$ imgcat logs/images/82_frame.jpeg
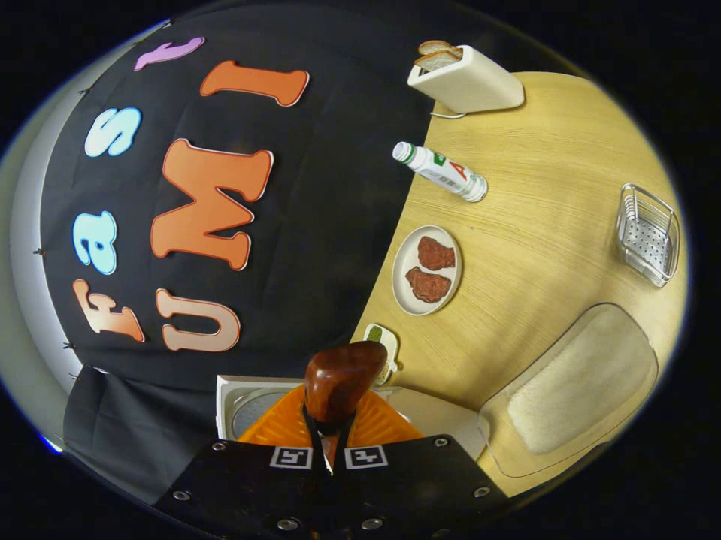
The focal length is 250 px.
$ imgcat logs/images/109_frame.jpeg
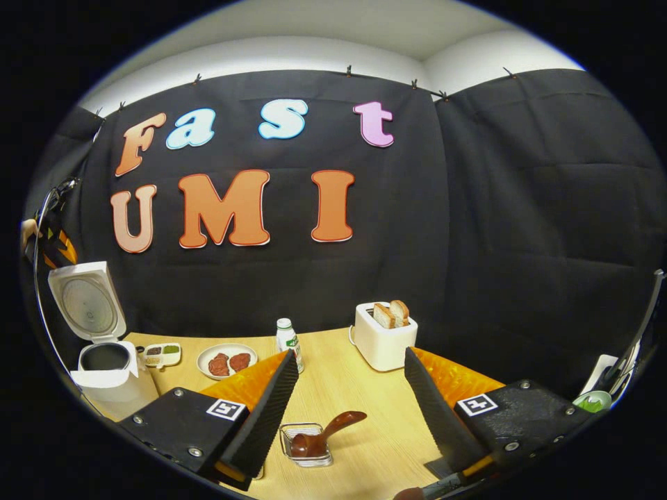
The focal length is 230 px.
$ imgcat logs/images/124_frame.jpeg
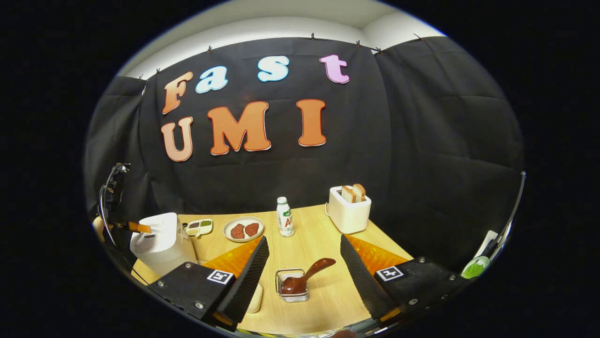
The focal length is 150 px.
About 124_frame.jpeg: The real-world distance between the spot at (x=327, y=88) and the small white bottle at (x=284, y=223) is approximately 867 millimeters.
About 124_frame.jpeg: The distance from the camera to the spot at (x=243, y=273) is 73 millimeters.
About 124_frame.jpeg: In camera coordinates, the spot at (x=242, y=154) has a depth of 811 millimeters.
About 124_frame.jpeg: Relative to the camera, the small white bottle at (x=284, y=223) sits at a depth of 565 millimeters.
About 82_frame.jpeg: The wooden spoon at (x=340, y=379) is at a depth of 82 millimeters.
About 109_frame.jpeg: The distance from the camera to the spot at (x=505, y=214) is 677 millimeters.
